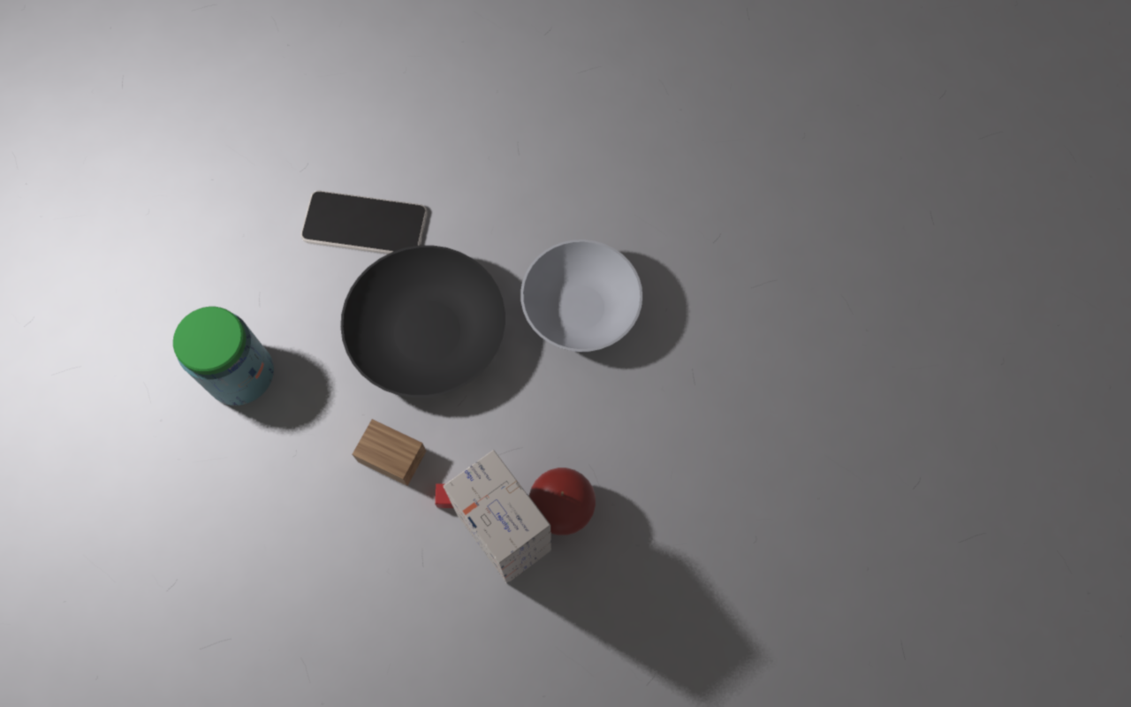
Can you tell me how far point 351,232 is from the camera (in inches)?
48.75

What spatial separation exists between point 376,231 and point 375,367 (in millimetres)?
182

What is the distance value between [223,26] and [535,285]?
22.80 inches

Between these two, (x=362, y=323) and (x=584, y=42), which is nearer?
(x=362, y=323)

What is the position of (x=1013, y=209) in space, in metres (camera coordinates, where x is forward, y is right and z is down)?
(1.268, 0.570, -0.184)

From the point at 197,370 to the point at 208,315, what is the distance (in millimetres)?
62

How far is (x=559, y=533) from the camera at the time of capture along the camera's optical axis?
1081 millimetres

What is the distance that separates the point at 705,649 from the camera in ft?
3.54

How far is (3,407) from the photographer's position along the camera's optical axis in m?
1.17

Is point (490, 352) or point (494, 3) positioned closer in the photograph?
point (490, 352)

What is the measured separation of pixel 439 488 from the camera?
1.11 meters

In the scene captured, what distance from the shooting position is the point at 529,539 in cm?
96.3

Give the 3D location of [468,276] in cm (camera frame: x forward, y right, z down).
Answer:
(120.2, -11.7, -9.3)

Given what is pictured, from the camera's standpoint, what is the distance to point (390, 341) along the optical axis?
1.19 m

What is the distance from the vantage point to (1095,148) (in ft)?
4.26

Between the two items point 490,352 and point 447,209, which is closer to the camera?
point 490,352

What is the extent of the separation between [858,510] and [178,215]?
35.43 inches
